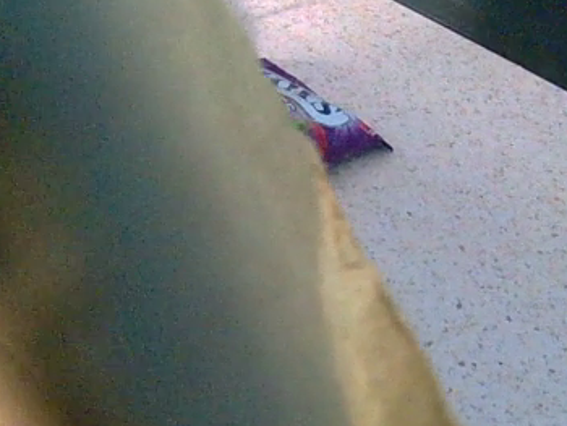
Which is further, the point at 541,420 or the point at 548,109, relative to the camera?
the point at 548,109

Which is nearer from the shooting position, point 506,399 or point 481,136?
point 506,399

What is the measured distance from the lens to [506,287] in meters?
0.361

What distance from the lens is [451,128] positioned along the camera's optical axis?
45.0 cm

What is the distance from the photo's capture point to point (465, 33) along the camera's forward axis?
1.705 ft

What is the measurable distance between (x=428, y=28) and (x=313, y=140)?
20.1 centimetres

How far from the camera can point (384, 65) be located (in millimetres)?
496

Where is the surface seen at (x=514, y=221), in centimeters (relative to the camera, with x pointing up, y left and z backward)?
(-0.5, -14.6, -39.3)

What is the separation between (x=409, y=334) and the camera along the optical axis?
33.1 cm

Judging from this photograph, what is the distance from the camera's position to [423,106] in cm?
46.5

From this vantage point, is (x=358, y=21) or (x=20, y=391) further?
(x=358, y=21)

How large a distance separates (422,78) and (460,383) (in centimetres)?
25.2

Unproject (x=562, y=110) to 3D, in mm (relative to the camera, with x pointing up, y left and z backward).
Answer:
(76, -207, -461)

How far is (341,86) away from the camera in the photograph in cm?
48.0

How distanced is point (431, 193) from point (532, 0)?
17.6 centimetres

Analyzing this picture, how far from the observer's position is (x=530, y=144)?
0.438m

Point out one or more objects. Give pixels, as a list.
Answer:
- cardboard (120, 203)

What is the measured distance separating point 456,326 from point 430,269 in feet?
0.131
